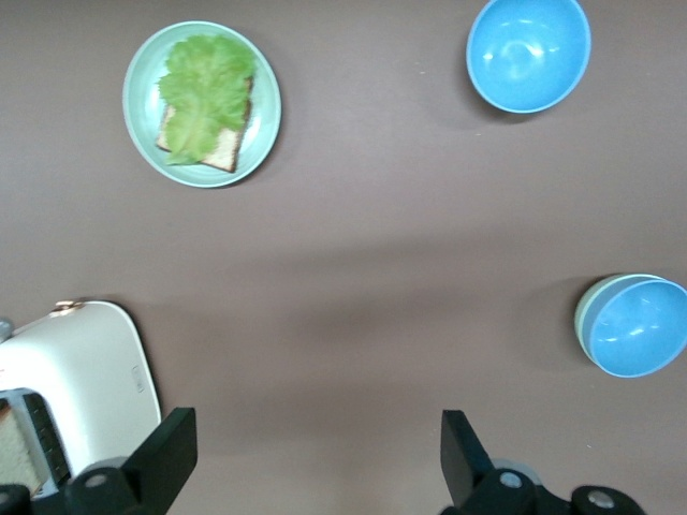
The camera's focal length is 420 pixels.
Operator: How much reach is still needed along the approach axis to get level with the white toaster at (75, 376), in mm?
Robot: 308 mm
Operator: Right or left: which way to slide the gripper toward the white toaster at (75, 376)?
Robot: left
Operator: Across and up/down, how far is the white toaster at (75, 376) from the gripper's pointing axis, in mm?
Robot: left 306 mm, down 98 mm
